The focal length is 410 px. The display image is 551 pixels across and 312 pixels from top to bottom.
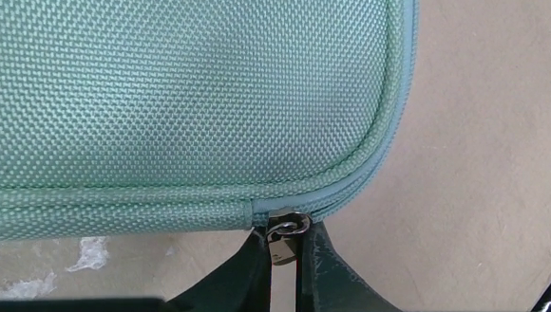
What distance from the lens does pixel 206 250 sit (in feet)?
0.69

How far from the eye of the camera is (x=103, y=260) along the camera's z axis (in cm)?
19.9

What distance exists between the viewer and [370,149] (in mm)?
131

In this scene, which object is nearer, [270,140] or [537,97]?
[270,140]

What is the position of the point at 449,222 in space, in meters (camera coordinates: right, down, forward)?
(0.110, 0.042, 0.247)

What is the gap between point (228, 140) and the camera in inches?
4.55

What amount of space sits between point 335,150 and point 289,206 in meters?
0.02

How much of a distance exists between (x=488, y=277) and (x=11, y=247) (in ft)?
0.89

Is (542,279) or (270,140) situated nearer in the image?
(270,140)

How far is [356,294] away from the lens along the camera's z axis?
0.08m

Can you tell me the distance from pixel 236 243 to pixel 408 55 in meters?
0.13

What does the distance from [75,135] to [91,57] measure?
0.02 metres

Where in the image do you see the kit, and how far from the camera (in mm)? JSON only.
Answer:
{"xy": [144, 61], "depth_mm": 104}

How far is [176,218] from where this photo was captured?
11.6cm

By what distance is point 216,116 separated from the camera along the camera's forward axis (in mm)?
112

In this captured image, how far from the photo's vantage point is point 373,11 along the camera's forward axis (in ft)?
0.40

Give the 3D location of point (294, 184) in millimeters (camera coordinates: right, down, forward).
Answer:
(6, 9, 125)

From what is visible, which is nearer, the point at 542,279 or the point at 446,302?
the point at 446,302
